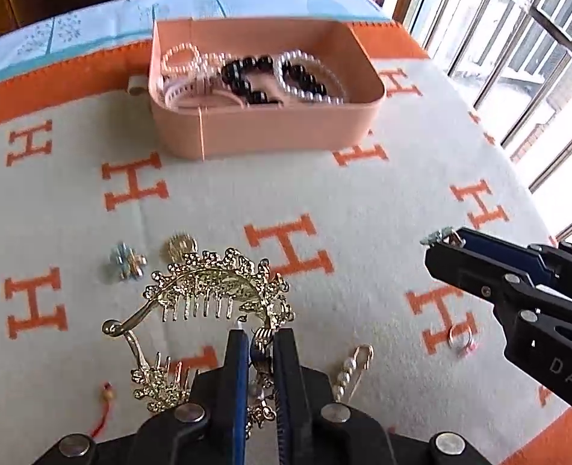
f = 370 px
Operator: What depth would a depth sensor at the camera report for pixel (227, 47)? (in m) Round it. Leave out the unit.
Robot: 0.32
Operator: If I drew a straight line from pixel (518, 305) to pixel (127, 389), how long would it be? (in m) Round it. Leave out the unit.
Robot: 0.20
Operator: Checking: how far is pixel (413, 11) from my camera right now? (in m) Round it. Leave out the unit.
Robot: 0.87
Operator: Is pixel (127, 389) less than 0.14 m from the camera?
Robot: No
